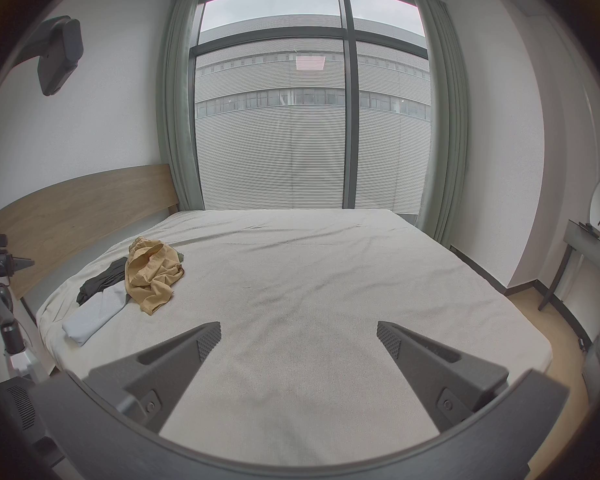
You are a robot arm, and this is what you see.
Operator: The point at <333, 191>: less than 2ft from camera? Answer in JSON.
Robot: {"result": false}
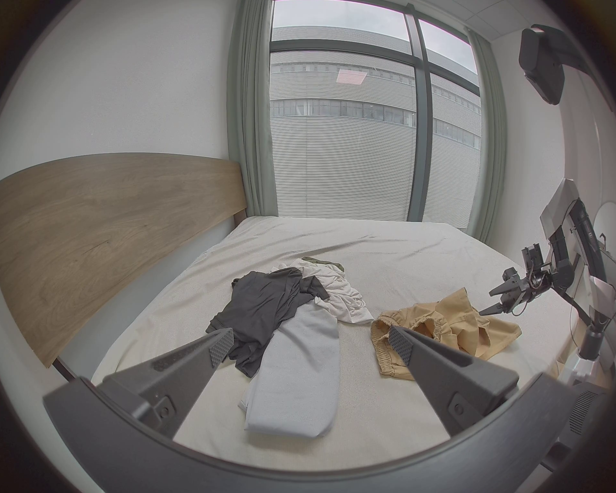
Operator: The point at <292, 232>: less than 4.6ft from camera? Answer in JSON.
Robot: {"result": true}
